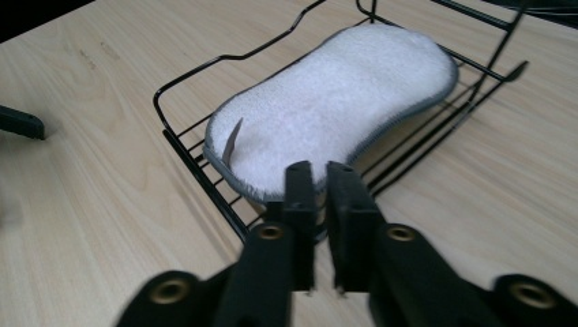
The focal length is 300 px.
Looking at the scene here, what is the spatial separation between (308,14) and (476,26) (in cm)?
16.7

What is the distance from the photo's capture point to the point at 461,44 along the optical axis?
268 mm

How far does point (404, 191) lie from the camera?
19.4cm

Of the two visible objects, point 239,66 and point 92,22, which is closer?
point 239,66

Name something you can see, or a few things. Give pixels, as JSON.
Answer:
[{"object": "sponge", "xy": [334, 102]}]

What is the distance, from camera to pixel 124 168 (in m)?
0.24

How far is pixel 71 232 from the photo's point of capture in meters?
0.21

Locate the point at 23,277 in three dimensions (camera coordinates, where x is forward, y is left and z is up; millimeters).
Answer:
(196, 176, -76)

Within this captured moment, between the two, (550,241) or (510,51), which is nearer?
(550,241)

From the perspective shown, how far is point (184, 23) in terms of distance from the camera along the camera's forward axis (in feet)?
1.14

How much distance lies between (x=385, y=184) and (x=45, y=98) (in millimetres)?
340

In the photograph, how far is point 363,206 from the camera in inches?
2.94

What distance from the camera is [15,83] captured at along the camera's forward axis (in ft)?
1.06

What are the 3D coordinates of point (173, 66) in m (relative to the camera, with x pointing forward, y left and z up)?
(0.303, 0.118, 0.100)

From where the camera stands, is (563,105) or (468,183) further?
(563,105)

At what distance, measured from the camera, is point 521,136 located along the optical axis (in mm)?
206

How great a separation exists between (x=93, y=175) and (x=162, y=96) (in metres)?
0.09

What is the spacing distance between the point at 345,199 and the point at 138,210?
0.18 m
